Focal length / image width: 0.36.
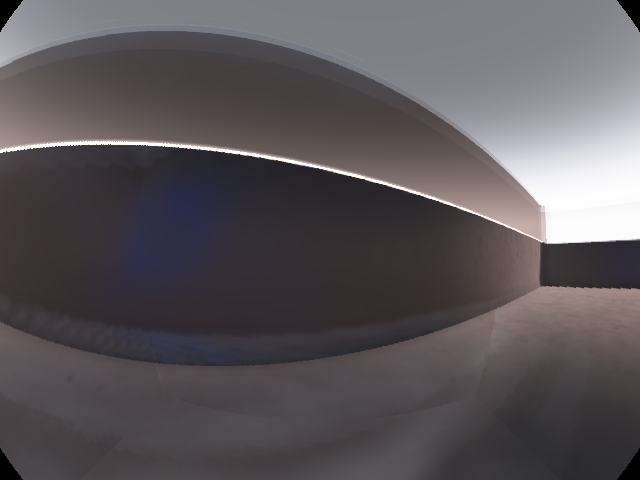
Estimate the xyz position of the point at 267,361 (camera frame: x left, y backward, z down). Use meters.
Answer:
(0.043, -0.169, 0.100)

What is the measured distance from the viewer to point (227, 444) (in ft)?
0.233

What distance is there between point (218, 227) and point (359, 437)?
0.170m

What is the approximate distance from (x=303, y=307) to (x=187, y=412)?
0.128 m

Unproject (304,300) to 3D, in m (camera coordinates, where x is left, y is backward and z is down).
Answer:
(0.014, -0.196, 0.053)

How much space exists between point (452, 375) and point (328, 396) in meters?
0.101

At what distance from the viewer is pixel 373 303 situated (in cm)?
22.7

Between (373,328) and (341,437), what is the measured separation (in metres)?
0.144

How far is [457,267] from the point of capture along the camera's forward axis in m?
0.296

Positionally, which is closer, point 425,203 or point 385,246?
point 385,246

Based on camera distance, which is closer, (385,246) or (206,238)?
(206,238)

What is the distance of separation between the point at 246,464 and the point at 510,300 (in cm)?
58.1

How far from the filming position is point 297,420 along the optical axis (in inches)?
3.89

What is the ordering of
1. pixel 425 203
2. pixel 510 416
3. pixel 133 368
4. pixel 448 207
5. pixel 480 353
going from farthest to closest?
pixel 448 207
pixel 425 203
pixel 480 353
pixel 133 368
pixel 510 416

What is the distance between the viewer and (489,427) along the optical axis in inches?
2.78

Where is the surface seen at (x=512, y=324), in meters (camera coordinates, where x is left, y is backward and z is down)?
(-0.283, -0.239, 0.124)

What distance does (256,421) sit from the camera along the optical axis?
0.093 m

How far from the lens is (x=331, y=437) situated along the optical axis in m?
0.086

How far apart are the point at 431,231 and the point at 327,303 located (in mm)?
166

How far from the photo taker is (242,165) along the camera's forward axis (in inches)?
6.97

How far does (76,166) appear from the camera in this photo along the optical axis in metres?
0.110

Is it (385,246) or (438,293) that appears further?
(438,293)

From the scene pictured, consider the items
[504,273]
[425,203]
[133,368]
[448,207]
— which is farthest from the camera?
[504,273]
